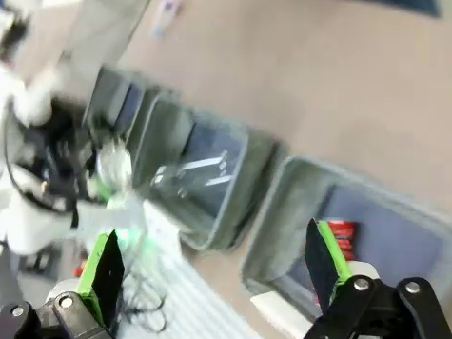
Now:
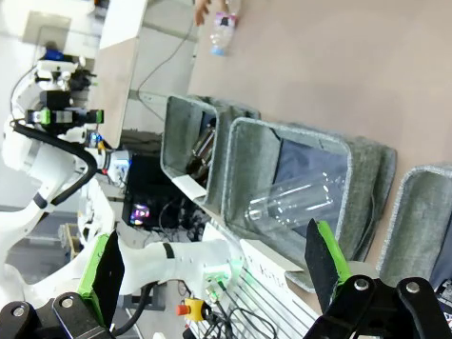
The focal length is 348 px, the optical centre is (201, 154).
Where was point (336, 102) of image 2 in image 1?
[247, 97]
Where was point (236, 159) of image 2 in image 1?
[152, 130]
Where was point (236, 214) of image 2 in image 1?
[143, 181]
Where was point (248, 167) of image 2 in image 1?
[161, 138]
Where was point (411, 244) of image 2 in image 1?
[287, 220]
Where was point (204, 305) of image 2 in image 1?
hidden
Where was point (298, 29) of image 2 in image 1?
[229, 30]
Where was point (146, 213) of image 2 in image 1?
hidden
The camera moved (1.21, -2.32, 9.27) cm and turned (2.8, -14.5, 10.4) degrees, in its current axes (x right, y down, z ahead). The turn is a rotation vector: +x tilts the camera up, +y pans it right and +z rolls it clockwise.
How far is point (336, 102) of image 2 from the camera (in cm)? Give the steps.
Match in image 1: (247, 97)
Lens distortion: too large to triangulate
Depth ≈ 56.9 cm
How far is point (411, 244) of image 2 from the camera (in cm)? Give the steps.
Match in image 1: (287, 220)
Lens distortion: too large to triangulate
Depth ≈ 37.3 cm
